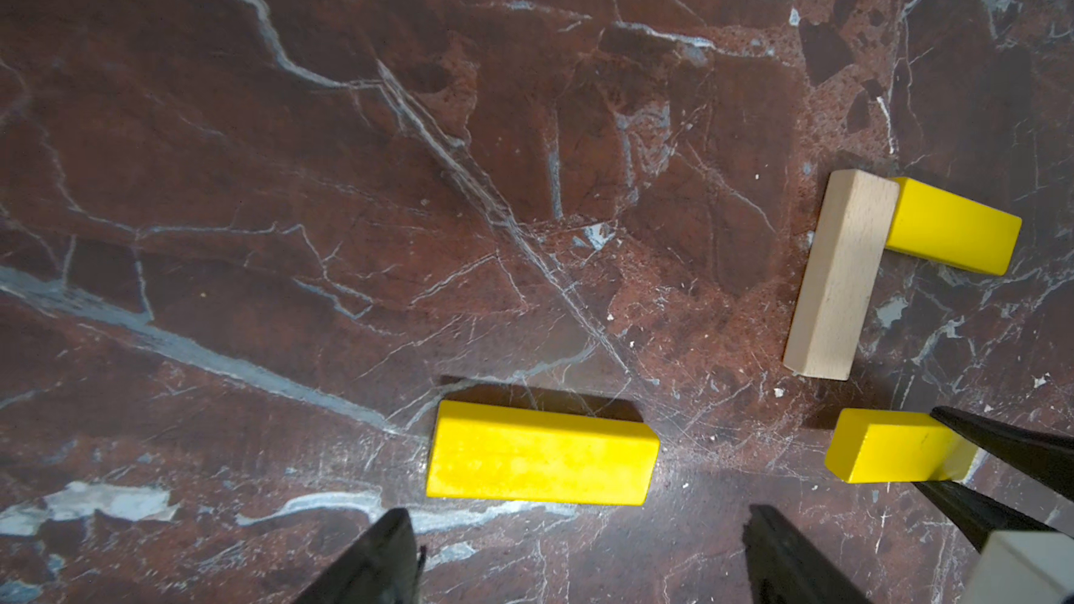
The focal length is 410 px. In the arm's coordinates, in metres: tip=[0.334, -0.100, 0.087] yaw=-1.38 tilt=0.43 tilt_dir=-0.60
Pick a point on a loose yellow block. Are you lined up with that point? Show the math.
Loose yellow block: at (538, 461)
Going straight down, the gripper lands at: (524, 401)
Offset right in the picture ≈ 0.002 m
Offset up in the picture ≈ -0.019 m
Picture right, in the arm's axes = (cos(yaw), sin(yaw)) = (cos(-1.38), sin(-1.38)) = (0.190, -0.982)
Picture up, in the arm's axes = (-sin(yaw), cos(yaw)) = (0.982, 0.190)
Move = offset right × picture right + offset up × picture up = 0.002 × (0.190, -0.982) + (-0.019) × (0.982, 0.190) = (-0.018, -0.006) m
Target = tip + move = (0.334, -0.100) + (-0.018, -0.006) = (0.316, -0.106) m
Distance to move = √((-0.018)² + (-0.006)²) = 0.019 m
Lined up (within 0.02 m)? 0.019 < 0.02, so yes
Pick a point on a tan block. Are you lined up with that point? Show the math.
Tan block: at (834, 274)
Going straight down, the gripper lands at: (524, 401)
Offset right in the picture ≈ 0.140 m
Offset up in the picture ≈ 0.043 m
Picture right, in the arm's axes = (cos(yaw), sin(yaw)) = (cos(-1.38), sin(-1.38)) = (0.190, -0.982)
Picture up, in the arm's axes = (-sin(yaw), cos(yaw)) = (0.982, 0.190)
Move = offset right × picture right + offset up × picture up = 0.140 × (0.190, -0.982) + 0.043 × (0.982, 0.190) = (0.069, -0.129) m
Target = tip + move = (0.334, -0.100) + (0.069, -0.129) = (0.403, -0.229) m
Distance to move = √(0.069² + (-0.129)²) = 0.146 m
Lined up (within 0.02 m)? 0.146 ≥ 0.02, so no
